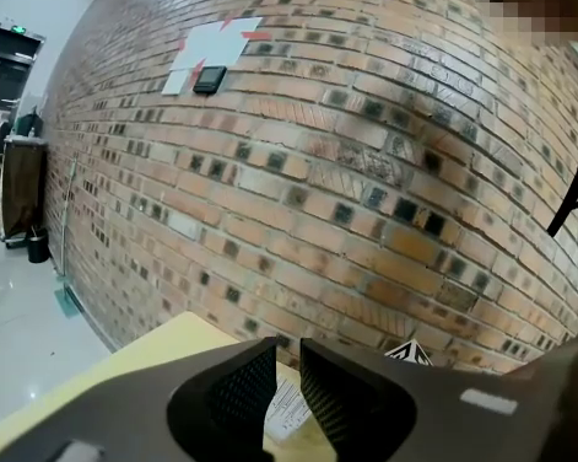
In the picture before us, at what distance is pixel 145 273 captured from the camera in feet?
1.844

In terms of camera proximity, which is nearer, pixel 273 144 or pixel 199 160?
pixel 273 144

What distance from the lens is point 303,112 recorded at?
1.300 feet

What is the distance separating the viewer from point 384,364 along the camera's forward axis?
6.0 centimetres

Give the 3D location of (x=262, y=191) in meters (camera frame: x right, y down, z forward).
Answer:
(-0.063, -0.095, 0.432)

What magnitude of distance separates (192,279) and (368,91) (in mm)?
677

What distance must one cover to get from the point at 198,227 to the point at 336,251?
1.222 feet

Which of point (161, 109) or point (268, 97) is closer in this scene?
point (268, 97)

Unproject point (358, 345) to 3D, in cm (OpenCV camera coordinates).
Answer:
(17.8, 28.5, 39.4)

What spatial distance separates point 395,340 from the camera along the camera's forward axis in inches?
14.58

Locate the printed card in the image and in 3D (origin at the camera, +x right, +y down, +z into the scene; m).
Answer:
(287,407), at (-0.002, 0.325, 0.253)

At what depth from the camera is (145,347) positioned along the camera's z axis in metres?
0.320

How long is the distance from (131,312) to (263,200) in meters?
0.776

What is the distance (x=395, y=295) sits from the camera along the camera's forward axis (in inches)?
14.53

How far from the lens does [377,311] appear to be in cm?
38.1

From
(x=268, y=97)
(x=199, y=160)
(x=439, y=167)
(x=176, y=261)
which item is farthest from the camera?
(x=176, y=261)

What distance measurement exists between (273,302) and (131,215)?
60.4cm

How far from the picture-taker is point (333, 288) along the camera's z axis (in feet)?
1.325
